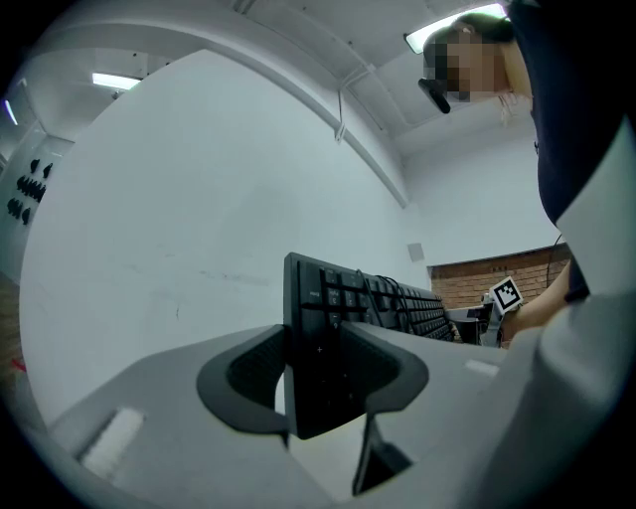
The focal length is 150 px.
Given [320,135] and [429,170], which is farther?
[429,170]

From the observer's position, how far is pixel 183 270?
11.60 inches

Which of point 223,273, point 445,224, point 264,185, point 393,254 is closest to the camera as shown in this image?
point 223,273

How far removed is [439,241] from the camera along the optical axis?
1.43 metres

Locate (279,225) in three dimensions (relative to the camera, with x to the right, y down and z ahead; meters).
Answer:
(-0.124, -0.092, 0.505)

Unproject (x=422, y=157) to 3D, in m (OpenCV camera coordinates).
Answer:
(1.647, -1.453, 1.792)

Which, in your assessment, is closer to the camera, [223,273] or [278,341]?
[278,341]

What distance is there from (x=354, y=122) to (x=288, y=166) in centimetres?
100.4

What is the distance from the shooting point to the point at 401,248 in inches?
54.46

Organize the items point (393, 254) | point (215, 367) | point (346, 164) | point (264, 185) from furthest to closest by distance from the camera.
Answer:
point (393, 254), point (346, 164), point (264, 185), point (215, 367)

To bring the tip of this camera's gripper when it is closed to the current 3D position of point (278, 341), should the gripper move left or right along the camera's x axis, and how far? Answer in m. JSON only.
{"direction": "left", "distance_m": 0.034}

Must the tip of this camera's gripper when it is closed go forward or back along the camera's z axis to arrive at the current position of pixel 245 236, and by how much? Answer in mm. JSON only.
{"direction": "forward", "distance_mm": 310}

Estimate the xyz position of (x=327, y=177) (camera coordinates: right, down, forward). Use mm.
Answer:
(61, -387, 730)

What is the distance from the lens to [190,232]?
0.32 metres

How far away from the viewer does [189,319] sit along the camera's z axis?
11.17 inches

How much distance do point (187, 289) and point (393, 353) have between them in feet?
1.39

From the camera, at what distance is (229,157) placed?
402 mm

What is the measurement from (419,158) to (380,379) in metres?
2.81

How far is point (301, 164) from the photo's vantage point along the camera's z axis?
2.028ft

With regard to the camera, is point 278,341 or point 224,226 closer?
point 278,341

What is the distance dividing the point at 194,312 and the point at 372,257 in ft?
2.97

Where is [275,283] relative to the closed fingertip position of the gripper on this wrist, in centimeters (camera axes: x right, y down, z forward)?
(-13.5, 4.8, 35.2)

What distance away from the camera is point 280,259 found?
0.49 m

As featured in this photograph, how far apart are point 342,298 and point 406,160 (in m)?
2.79

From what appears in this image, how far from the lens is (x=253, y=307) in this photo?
40.2 centimetres

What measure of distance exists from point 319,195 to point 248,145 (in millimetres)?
360

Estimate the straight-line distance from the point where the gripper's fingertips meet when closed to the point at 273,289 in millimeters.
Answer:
377
